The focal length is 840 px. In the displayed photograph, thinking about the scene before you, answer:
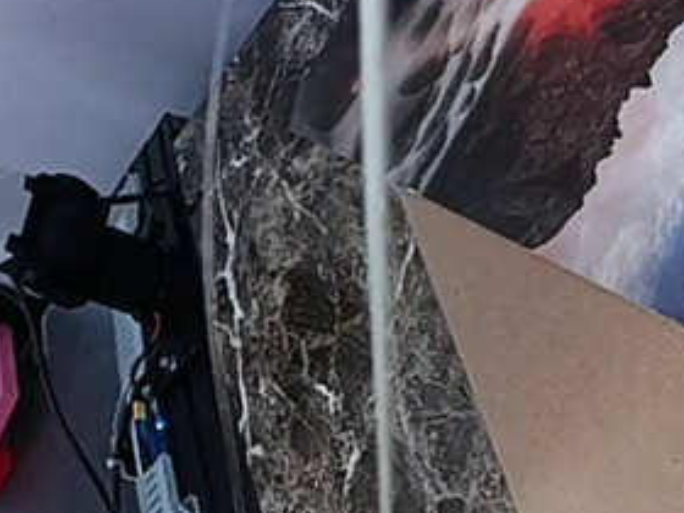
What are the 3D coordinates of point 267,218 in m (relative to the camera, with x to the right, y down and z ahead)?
(-0.053, -0.027, 0.598)

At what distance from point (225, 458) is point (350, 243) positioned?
16.5 centimetres

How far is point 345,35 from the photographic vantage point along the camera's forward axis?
59.2 centimetres

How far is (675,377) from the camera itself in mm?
309

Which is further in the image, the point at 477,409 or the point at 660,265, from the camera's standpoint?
the point at 477,409

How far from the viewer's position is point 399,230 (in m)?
0.472

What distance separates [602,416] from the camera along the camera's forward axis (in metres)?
0.330

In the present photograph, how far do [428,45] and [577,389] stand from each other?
0.255m

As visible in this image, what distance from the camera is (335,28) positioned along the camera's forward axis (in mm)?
606

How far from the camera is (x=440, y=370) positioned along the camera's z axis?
1.363 feet

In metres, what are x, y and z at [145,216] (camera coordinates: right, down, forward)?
(-0.180, -0.035, 0.754)

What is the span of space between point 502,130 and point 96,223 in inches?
13.03

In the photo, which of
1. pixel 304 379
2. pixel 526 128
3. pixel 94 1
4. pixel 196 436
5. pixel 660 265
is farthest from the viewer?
pixel 94 1

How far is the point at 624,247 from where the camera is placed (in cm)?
34.6

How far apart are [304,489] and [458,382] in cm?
12.3

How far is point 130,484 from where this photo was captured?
0.624 m

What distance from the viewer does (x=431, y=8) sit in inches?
20.41

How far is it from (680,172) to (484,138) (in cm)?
12.8

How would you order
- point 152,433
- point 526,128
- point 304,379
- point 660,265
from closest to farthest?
point 660,265
point 526,128
point 304,379
point 152,433

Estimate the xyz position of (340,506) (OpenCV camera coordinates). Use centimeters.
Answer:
(-0.1, 13.5, 44.0)

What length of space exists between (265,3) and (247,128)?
168 millimetres

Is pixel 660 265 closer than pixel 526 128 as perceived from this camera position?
Yes
